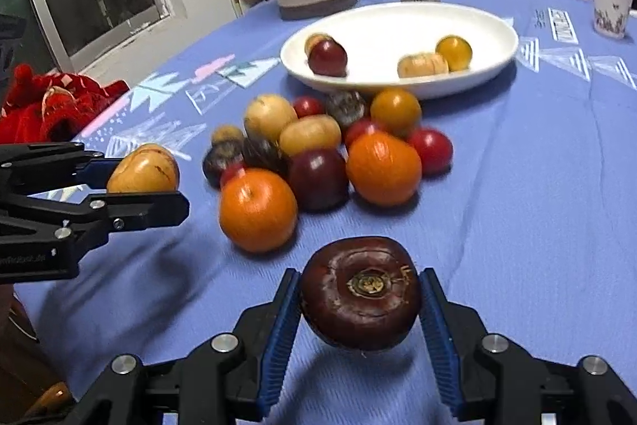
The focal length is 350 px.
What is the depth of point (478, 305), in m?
0.156
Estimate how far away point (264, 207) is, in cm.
18.3
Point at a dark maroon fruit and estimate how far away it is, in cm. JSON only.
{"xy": [361, 301], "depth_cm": 10.5}
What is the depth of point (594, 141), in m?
0.226
